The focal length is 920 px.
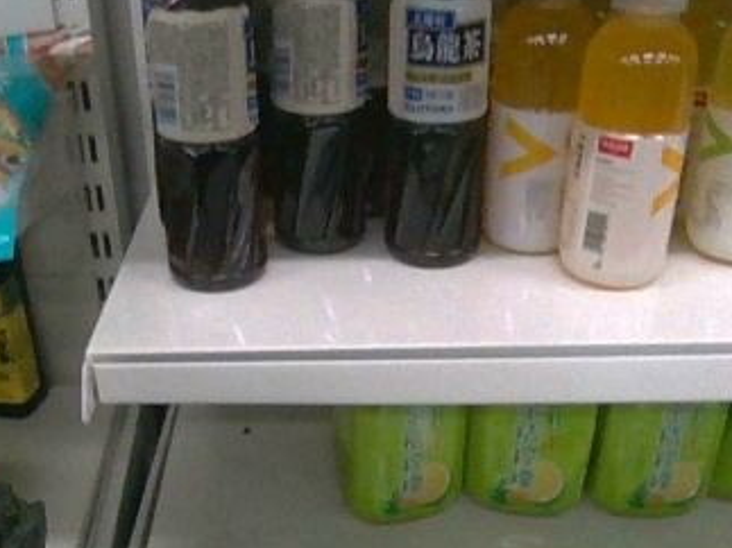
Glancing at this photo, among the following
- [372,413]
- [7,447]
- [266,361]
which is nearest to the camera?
[266,361]

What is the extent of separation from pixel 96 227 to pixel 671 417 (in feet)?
1.782

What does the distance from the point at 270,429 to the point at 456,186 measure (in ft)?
1.269

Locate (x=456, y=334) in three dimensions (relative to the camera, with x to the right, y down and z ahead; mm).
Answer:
(52, 35, 543)

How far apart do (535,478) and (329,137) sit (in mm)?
344

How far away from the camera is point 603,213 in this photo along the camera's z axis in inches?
22.19

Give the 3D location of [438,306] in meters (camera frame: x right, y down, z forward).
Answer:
(0.043, 0.020, 0.569)

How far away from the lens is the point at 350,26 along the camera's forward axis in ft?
1.857

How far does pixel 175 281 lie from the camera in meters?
0.599

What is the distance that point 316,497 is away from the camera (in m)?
0.797

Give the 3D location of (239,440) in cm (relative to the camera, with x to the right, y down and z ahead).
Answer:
(-12.3, 15.9, 86.4)

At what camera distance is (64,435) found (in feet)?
2.849

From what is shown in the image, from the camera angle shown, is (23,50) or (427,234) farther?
(23,50)

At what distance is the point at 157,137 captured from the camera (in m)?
0.553

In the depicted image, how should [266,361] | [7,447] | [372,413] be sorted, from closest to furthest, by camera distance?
[266,361] < [372,413] < [7,447]

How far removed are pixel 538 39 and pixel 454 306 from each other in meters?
0.172

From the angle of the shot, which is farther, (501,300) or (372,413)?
(372,413)

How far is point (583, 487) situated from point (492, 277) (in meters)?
0.280

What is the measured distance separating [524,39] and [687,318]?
0.647 ft

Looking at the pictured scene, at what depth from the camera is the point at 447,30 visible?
542 mm

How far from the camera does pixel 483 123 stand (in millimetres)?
588

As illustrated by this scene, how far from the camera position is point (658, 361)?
53.0cm

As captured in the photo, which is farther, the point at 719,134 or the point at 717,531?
the point at 717,531
